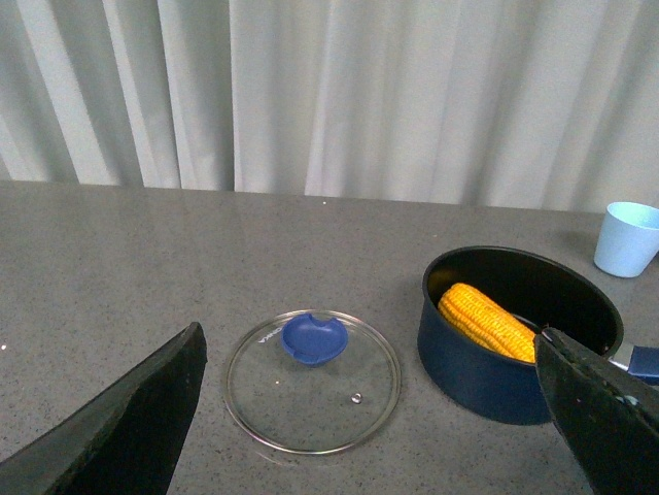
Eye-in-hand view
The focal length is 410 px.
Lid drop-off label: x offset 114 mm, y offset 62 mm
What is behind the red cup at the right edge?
The cup at the right edge is light blue, not red.
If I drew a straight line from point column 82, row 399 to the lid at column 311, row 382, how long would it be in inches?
8.1 inches
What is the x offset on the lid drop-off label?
114 mm
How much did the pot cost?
Can't tell from the photo.
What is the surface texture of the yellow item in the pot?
Bumpy, in rows
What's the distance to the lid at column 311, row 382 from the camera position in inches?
15.3 inches
